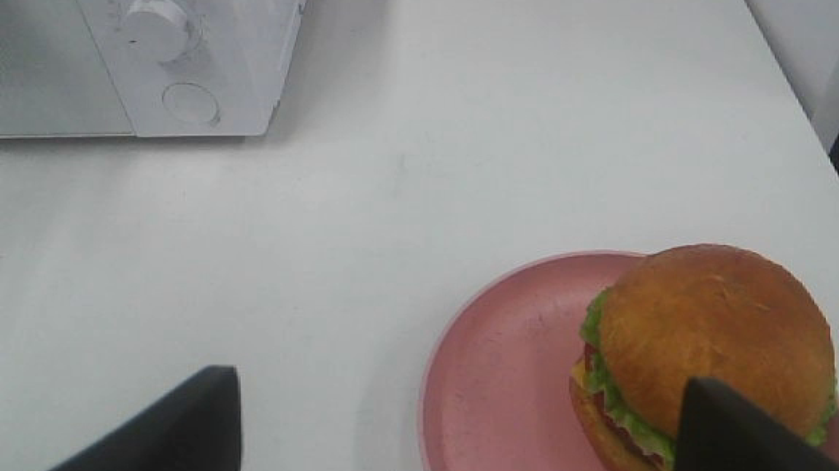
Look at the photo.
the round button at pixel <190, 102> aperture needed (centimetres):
3.5
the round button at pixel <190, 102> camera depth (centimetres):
49.7
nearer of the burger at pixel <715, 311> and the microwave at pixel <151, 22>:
burger
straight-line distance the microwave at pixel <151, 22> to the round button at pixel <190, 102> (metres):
0.071
